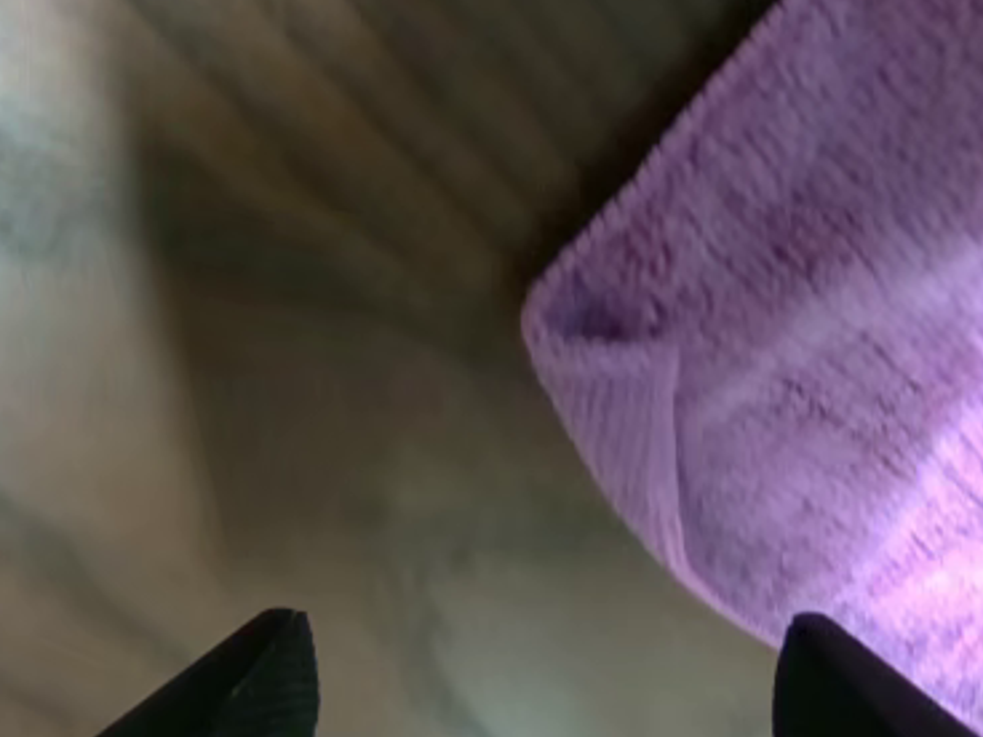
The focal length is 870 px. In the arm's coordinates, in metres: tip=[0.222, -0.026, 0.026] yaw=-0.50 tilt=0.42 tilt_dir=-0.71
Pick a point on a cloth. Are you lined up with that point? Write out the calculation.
Cloth: at (954, 324)
Where the gripper would land: (421, 446)
Gap right in the picture ≈ 0.093 m
Gap up in the picture ≈ 0.005 m
Picture right, in the arm's axes = (cos(yaw), sin(yaw)) = (cos(-0.50), sin(-0.50)) = (0.878, -0.479)
Picture up, in the arm's axes = (-sin(yaw), cos(yaw)) = (0.479, 0.878)
Move = gap right × picture right + gap up × picture up = 0.093 × (0.878, -0.479) + 0.005 × (0.479, 0.878) = (0.084, -0.040) m
Target = tip + move = (0.222, -0.026) + (0.084, -0.040) = (0.306, -0.066) m
Distance to move = √(0.084² + (-0.040)²) = 0.093 m
Lined up (within 0.02 m)? 0.093 ≥ 0.02, so no
